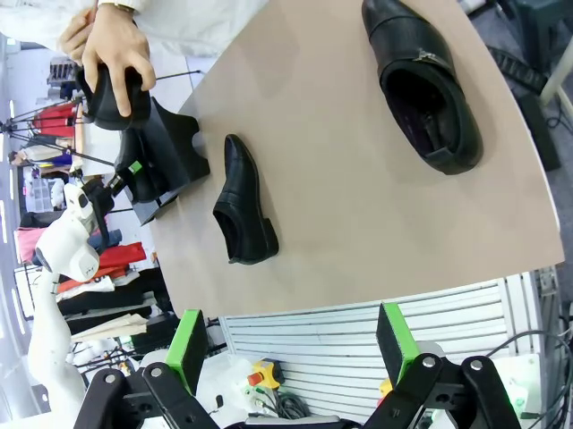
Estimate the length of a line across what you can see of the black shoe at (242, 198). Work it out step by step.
Physical size ~ 9.1 cm
Edge pixels: (215, 207), (259, 194)
Size in the image = sqrt((259 - 215)**2 + (207 - 194)**2) = 46 px
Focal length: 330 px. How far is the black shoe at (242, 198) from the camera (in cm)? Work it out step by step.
Depth = focal length * physical size / size in the image = 330 * 9.1 / 46 = 65.3 cm
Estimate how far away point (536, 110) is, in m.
0.91
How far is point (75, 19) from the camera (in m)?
0.43
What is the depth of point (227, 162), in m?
0.66
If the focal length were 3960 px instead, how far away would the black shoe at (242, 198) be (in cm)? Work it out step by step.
Depth = focal length * physical size / size in the image = 3960 * 9.1 / 46 = 783.4 cm
